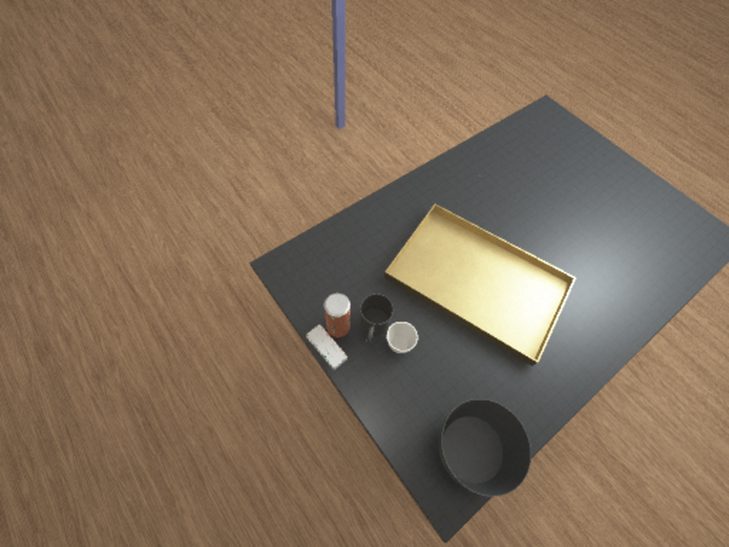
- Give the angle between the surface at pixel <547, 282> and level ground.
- 1°
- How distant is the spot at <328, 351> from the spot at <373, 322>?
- 128 mm
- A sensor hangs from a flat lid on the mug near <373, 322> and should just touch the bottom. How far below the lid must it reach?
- 74 mm
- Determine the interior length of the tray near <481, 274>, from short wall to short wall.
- 392 mm
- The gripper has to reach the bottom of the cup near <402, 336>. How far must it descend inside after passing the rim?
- 52 mm
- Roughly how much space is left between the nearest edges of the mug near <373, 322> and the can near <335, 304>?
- 24 mm
